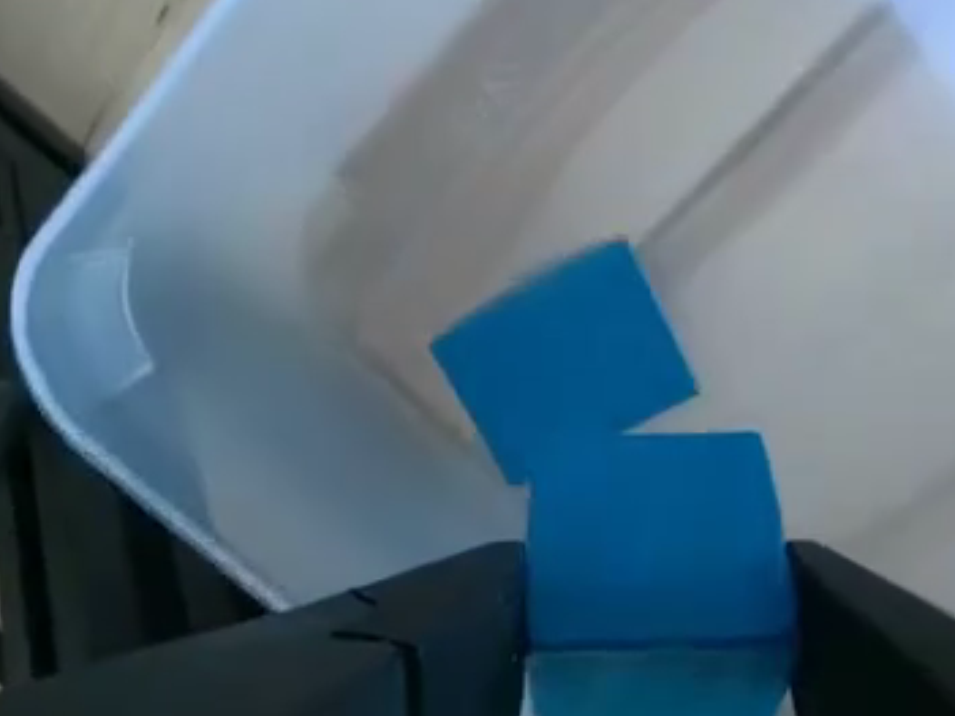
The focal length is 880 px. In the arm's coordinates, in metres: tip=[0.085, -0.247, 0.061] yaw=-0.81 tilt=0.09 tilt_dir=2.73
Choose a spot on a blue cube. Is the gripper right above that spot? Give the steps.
Blue cube: pixel (651, 581)
Spot straight below the gripper: (653, 585)
Offset right in the image: about -0.001 m
Offset up in the image: about 0.006 m
Image right, in the arm's axes = (cos(yaw), sin(yaw)) = (cos(-0.81), sin(-0.81)) = (0.689, -0.724)
Image up, in the arm's axes = (-sin(yaw), cos(yaw)) = (0.724, 0.689)
Move = offset right * image right + offset up * image up = -0.001 * (0.689, -0.724) + 0.006 * (0.724, 0.689) = (0.004, 0.005) m
Goal = tip + move = (0.085, -0.247) + (0.004, 0.005) = (0.089, -0.242) m
Length of the move = sqrt(0.004^2 + 0.005^2) = 0.006 m
Lined up (within 0.02 m)? 0.006 < 0.02, so yes
